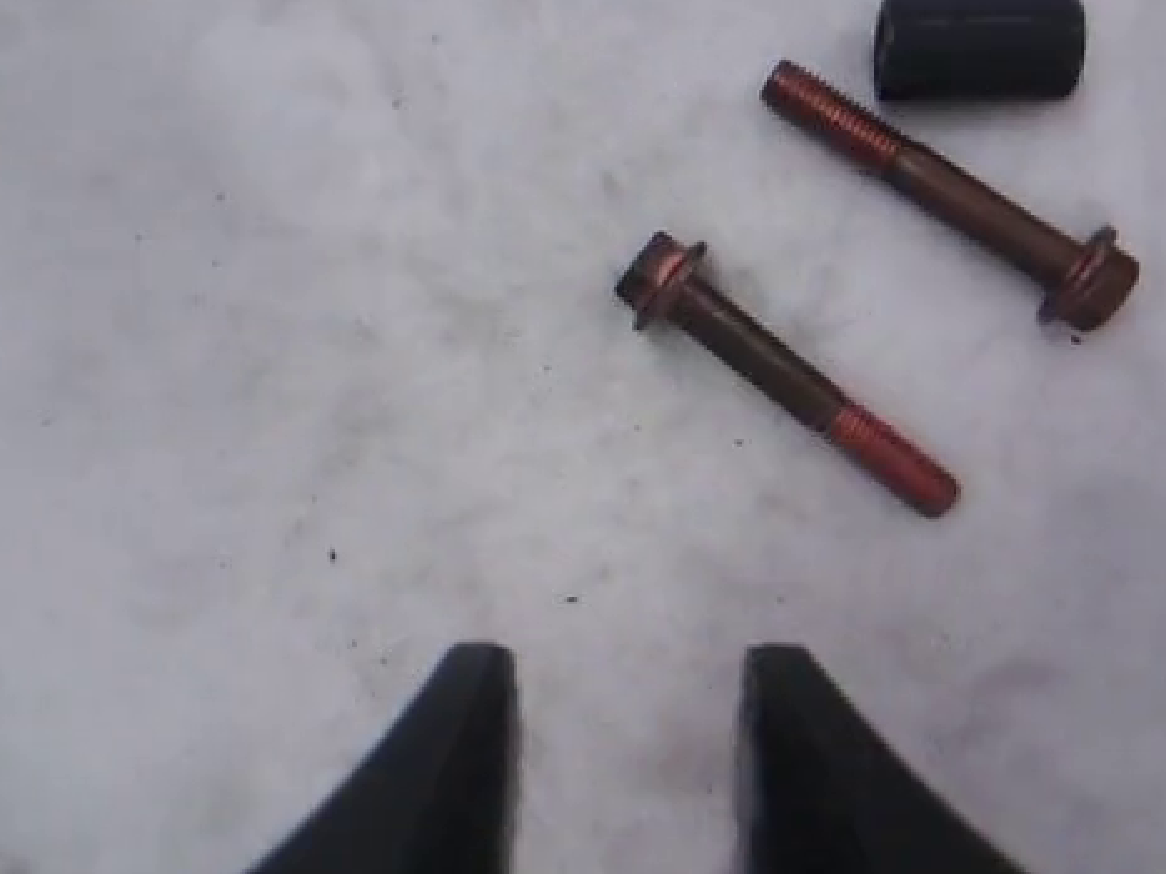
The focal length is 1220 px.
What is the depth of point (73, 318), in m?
0.223
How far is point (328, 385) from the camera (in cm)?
22.3
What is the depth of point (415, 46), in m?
0.221
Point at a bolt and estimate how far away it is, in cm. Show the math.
Pixel: (662, 288)
Edge pixels: (637, 255), (898, 497)
Apparent size = sqrt((898 - 637)**2 + (497 - 255)**2) = 356 px
True size ~ 6.4 cm
Depth = focal length * true size / apparent size = 1220 * 6.4 / 356 = 21.9 cm
